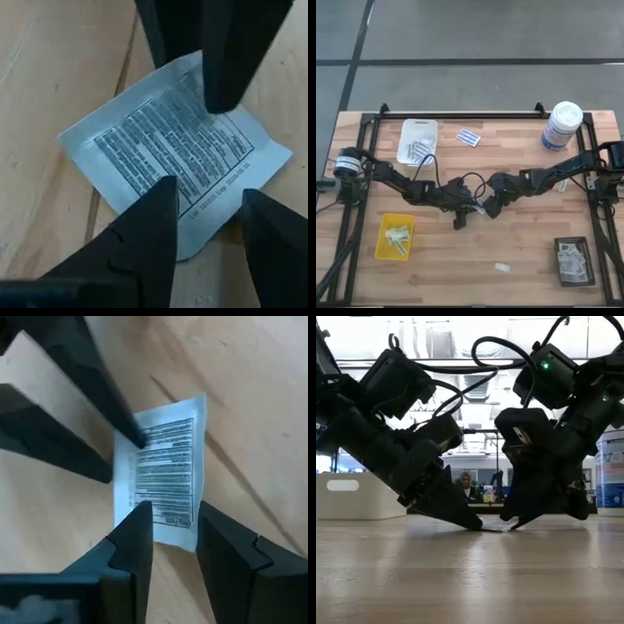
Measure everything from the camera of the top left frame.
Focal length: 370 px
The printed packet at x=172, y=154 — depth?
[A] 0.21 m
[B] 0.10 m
B
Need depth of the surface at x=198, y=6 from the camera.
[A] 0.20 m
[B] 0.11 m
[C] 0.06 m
B
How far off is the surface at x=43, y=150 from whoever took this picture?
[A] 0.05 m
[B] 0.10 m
B
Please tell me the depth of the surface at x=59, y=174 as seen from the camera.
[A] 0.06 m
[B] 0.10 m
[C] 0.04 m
B
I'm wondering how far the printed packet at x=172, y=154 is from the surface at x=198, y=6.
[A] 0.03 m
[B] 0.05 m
B
